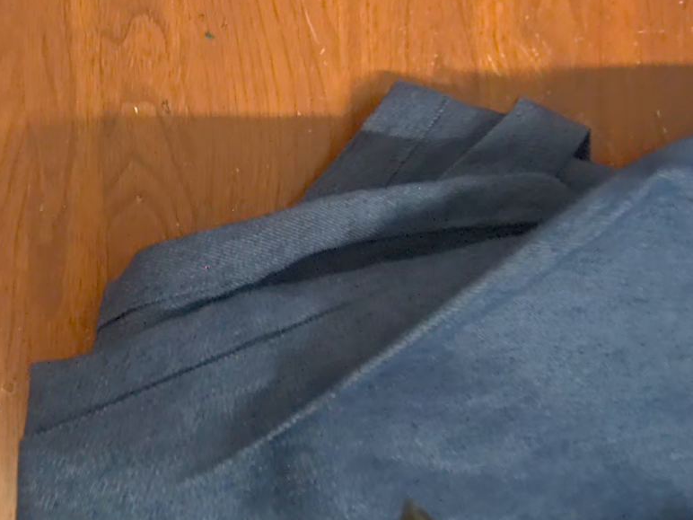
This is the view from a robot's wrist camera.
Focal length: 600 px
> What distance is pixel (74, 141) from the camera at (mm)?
211 millimeters.
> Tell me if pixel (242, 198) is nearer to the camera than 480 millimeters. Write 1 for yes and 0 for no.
1
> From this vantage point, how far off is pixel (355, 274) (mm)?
238 millimeters.
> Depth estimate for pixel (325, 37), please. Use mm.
256 millimeters.
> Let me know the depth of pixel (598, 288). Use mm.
277 millimeters.
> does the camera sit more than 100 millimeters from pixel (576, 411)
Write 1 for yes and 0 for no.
1
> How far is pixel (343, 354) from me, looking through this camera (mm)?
221 millimeters.
